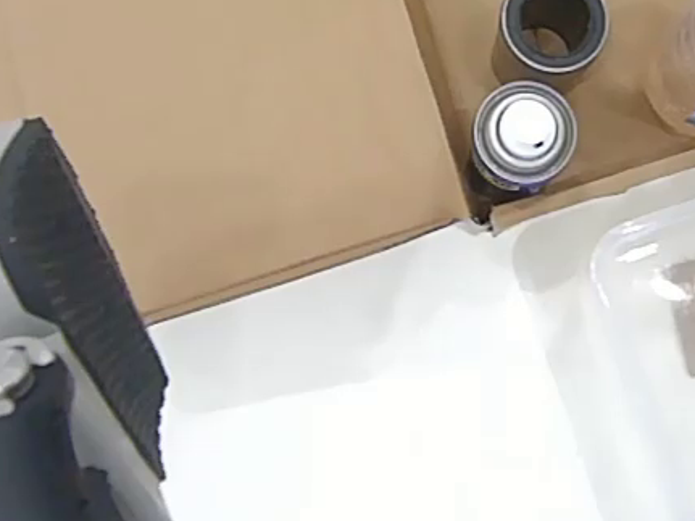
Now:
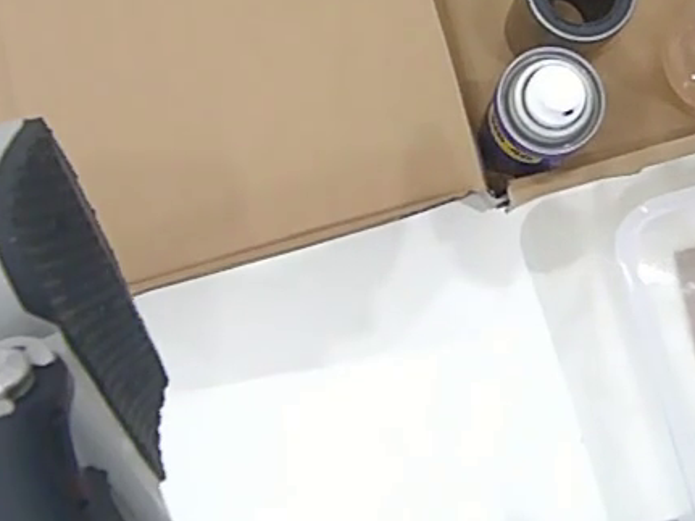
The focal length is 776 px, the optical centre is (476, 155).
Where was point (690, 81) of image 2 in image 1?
[670, 103]
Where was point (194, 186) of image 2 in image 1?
[198, 222]
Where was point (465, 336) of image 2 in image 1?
[461, 354]
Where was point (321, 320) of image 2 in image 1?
[325, 343]
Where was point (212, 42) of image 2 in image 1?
[211, 86]
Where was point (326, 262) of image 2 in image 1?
[328, 287]
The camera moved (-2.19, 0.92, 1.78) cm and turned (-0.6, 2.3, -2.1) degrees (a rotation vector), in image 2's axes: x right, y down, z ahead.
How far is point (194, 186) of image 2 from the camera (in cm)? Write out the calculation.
Match in image 1: (198, 222)
Lens distortion: small
Without the rotation = (198, 222) rotated by (0.6, -2.3, 2.1) degrees = (160, 204)
Parallax in x = 160 − 194 = -34 px
Pixels from centre = 160 − 476 = -316 px
Depth = (focal length × move right − pixels from centre × move ahead) / parallax = (776 × (-2.19) − (-316) × 1.78) / (-34) = (-1699.44 − (-562.48)) / (-34) = -1136.96 / (-34) = 33.4 cm
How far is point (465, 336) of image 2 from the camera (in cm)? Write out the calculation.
Match in image 1: (461, 354)
Lens distortion: small
Without the rotation = (461, 354) rotated by (0.6, -2.3, 2.1) degrees = (423, 344)
Parallax in x = 423 − 465 = -42 px
Pixels from centre = 423 − 476 = -53 px
Depth = (focal length × move right − pixels from centre × move ahead) / parallax = (776 × (-2.19) − (-53) × 1.78) / (-42) = (-1699.44 − (-94.34)) / (-42) = -1605.1 / (-42) = 38.2 cm
